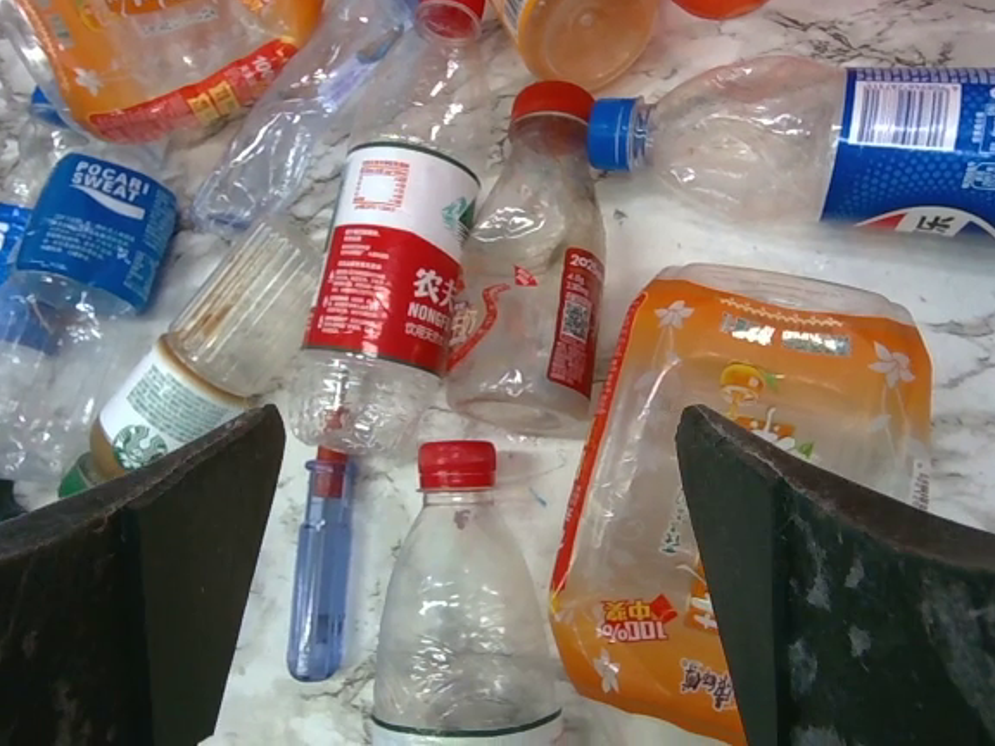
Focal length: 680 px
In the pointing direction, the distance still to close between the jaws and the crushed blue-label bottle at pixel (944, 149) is 4.4 inches.
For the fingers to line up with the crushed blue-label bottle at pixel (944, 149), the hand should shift 6.1 inches to the right.
